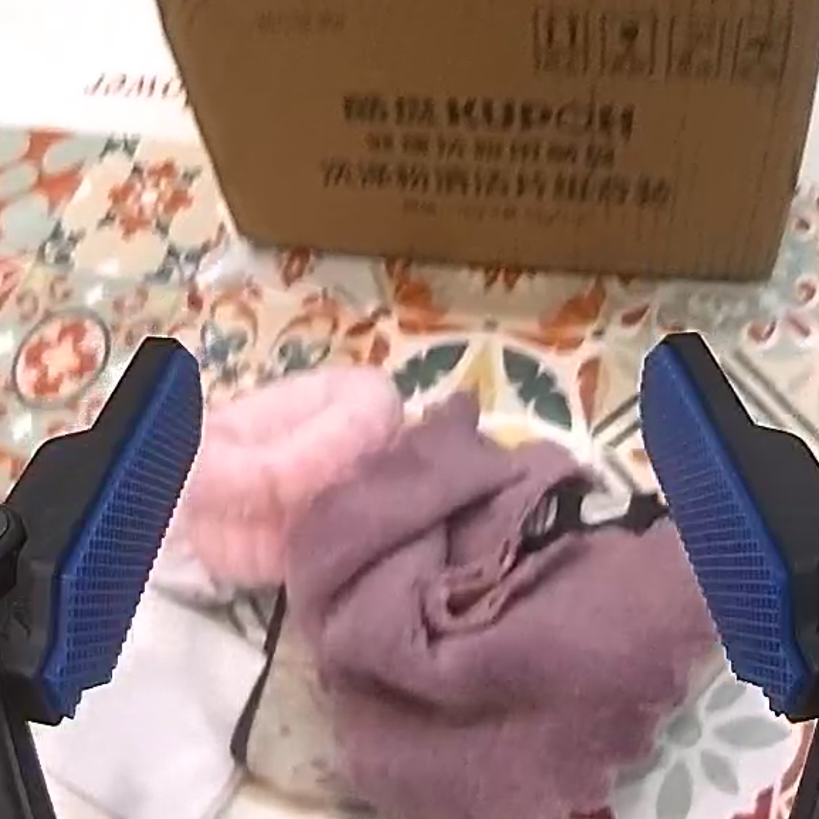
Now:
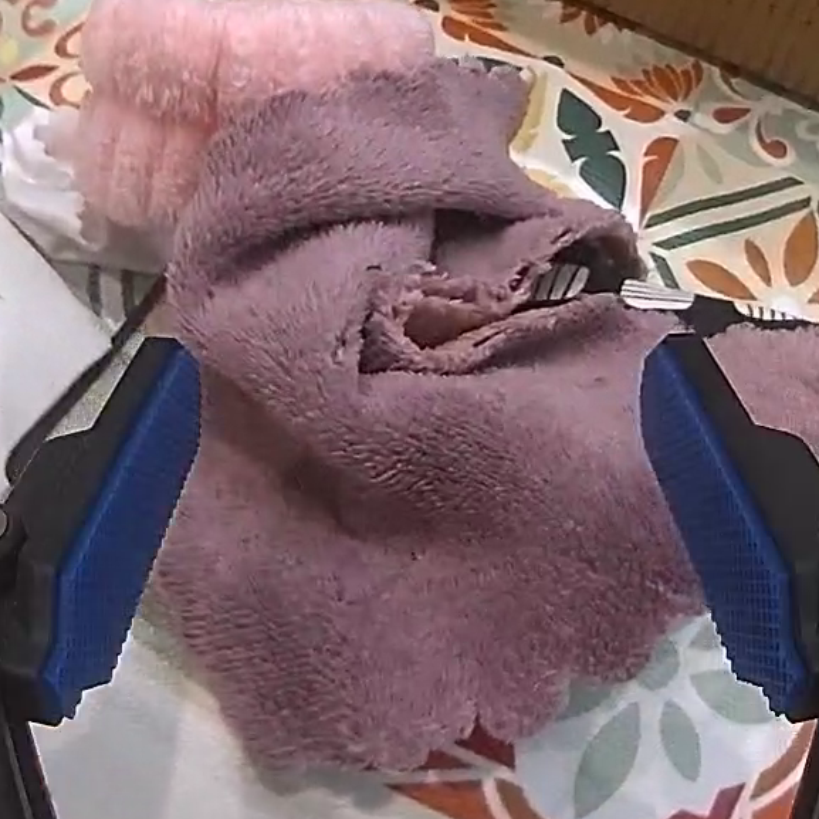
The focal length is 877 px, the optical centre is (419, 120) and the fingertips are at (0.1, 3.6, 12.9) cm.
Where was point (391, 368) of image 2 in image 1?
[446, 636]
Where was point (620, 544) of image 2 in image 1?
[610, 691]
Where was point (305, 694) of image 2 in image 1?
out of view
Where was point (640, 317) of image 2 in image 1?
[594, 535]
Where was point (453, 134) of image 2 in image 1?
[434, 468]
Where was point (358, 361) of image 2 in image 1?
[426, 640]
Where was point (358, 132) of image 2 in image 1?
[375, 498]
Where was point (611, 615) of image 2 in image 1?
[620, 729]
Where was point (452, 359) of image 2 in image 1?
[478, 620]
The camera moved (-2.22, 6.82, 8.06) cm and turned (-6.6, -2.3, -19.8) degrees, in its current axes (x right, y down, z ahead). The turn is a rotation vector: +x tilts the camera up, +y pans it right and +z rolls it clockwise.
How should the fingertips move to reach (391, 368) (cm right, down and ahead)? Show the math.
Same point in image 1: (446, 636)
Lens distortion: too large to triangulate
Depth by eye ≈ 13.5 cm
Right of the camera = (x - centre x) · depth / focal length = (391 - 419) · 13.5 / 877 = -0.4 cm
Down from the camera = (y - centre y) · depth / focal length = (368 - 120) · 13.5 / 877 = 3.8 cm
From the fingertips = (right, down, depth) - fingertips = (-0.4, 3.8, 13.5) - (0.1, 3.6, 12.9) = (-0.5, 0.2, 0.6) cm
Between the fingers? yes
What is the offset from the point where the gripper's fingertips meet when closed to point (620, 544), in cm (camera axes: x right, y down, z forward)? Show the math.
Same point in image 1: (610, 691)
Lens distortion: too large to triangulate
Depth by eye ≈ 11.5 cm
Right of the camera ≈ 2.9 cm
Down from the camera ≈ 6.2 cm
From the fingertips = (right, down, depth) - fingertips = (2.9, 6.2, 11.5) - (0.1, 3.6, 12.9) = (2.8, 2.6, -1.4) cm
Between the fingers? no
